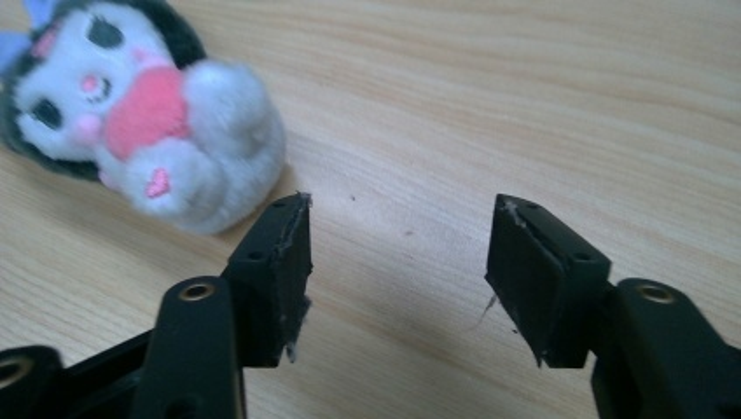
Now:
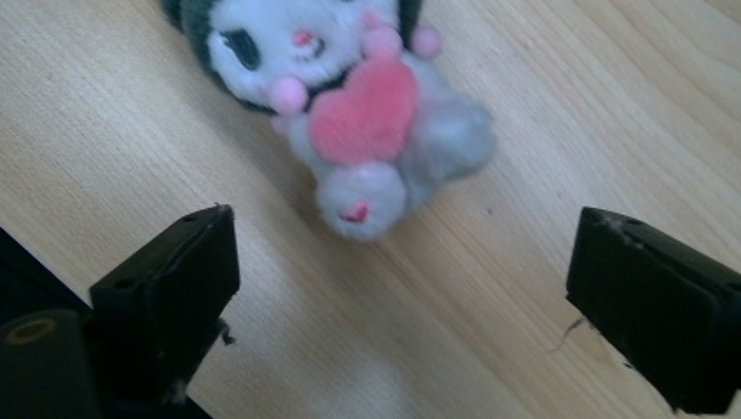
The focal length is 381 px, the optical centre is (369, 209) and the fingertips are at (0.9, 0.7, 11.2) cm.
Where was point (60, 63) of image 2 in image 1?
out of view
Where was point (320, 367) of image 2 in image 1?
out of view
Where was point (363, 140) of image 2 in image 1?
[141, 117]
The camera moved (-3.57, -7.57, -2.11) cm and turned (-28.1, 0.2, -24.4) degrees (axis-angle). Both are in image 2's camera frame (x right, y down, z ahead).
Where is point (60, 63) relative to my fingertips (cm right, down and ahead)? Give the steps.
In image 1: out of view, so can't triangulate
Depth by eye ≈ 13.5 cm
Right of the camera ≈ -11.1 cm
Down from the camera ≈ -5.2 cm
Offset = (right, down, depth) - fingertips = (-11.1, -5.2, 13.5) - (0.9, 0.7, 11.2) = (-12.0, -5.9, 2.3) cm
Between the fingers? no
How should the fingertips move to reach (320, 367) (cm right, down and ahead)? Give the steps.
In image 1: out of view, so can't triangulate
Depth by eye ≈ 14.9 cm
Right of the camera = (x - centre x) * depth / focal length = (320 - 369) * 14.9 / 381 = -1.9 cm
Down from the camera = (y - centre y) * depth / focal length = (367 - 209) * 14.9 / 381 = 6.2 cm
Offset = (right, down, depth) - fingertips = (-1.9, 6.2, 14.9) - (0.9, 0.7, 11.2) = (-2.8, 5.5, 3.7) cm
Between the fingers? no
